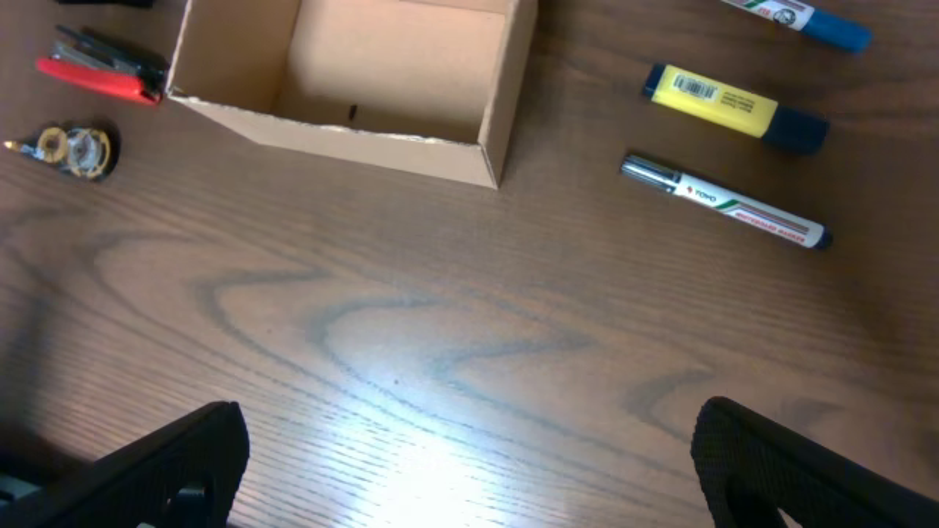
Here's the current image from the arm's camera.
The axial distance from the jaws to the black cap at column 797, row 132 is 23.8 cm.
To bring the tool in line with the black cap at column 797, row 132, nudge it right.
